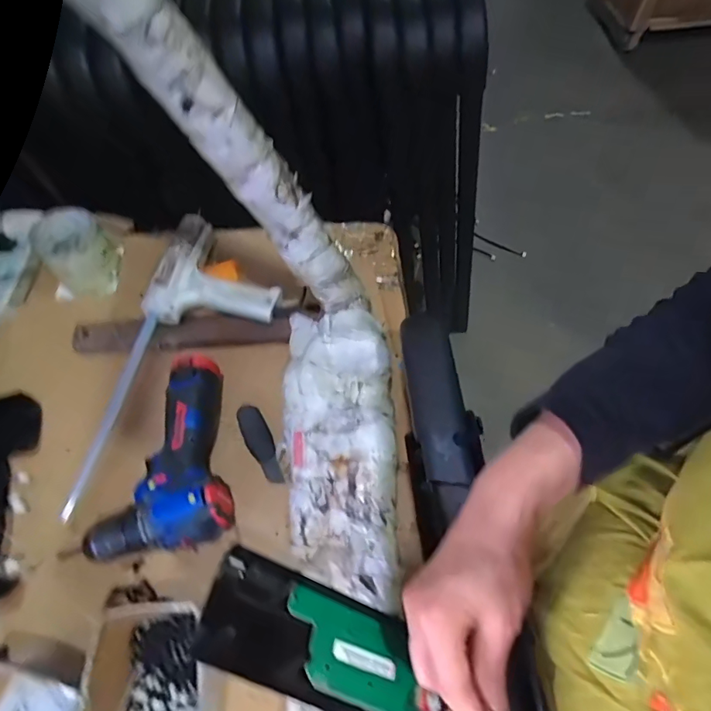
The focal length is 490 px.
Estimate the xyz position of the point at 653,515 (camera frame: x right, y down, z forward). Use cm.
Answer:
(19.8, 10.7, 32.8)

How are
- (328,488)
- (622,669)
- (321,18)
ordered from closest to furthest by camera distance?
(622,669) < (328,488) < (321,18)

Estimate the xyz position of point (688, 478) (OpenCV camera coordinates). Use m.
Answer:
(0.151, 0.055, 0.222)

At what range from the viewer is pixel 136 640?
462 mm

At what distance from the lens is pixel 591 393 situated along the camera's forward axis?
1.043ft

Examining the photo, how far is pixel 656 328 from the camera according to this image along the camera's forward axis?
32.6 cm

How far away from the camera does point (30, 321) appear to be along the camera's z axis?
67.1 cm

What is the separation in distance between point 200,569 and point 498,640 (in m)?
0.335

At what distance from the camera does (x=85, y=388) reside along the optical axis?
0.612 metres

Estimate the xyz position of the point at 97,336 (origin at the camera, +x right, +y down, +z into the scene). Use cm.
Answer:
(-32.8, -2.4, 62.5)

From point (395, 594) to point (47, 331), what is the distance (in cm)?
55.7

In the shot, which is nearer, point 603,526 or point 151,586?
point 603,526

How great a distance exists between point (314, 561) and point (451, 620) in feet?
0.691

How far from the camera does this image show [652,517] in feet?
1.067

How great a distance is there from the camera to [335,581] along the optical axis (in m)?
0.452

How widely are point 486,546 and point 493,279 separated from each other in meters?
1.892

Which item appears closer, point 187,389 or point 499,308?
point 187,389

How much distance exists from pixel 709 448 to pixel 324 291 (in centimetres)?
44.0

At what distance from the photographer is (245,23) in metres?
0.794

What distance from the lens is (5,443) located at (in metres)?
0.560

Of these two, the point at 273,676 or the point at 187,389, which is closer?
the point at 273,676

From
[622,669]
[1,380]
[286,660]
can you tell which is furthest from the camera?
[1,380]

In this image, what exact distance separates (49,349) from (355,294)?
1.329ft
